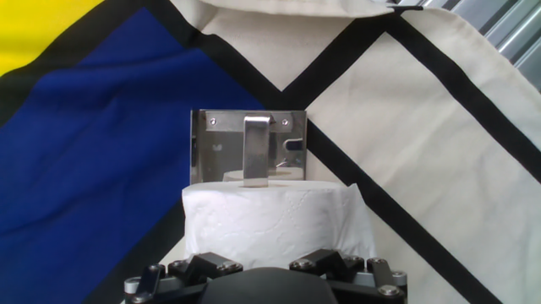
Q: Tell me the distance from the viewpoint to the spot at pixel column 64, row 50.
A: About 13.2 inches.
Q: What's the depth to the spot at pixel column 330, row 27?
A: About 13.3 inches.
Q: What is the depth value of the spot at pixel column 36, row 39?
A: About 13.1 inches.
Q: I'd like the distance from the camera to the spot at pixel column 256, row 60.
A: About 13.3 inches.
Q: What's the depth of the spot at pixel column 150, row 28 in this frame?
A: About 13.4 inches.
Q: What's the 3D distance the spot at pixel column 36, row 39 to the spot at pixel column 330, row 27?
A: About 10.1 inches.
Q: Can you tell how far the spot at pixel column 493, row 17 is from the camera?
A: About 14.0 inches.
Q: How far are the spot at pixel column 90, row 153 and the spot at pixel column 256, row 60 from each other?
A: About 6.6 inches.
